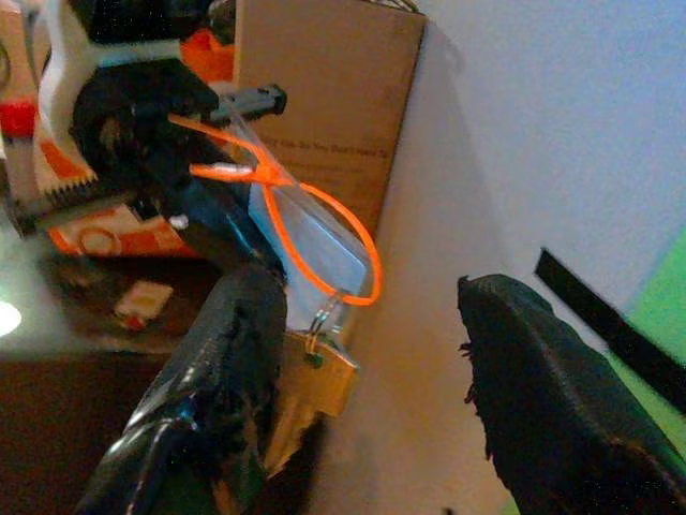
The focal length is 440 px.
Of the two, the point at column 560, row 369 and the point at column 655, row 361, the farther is the point at column 655, row 361.
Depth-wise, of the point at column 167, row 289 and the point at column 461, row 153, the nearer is the point at column 461, row 153.
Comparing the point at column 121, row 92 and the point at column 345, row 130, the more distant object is the point at column 345, row 130.
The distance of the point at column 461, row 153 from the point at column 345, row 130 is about 5.8 in.
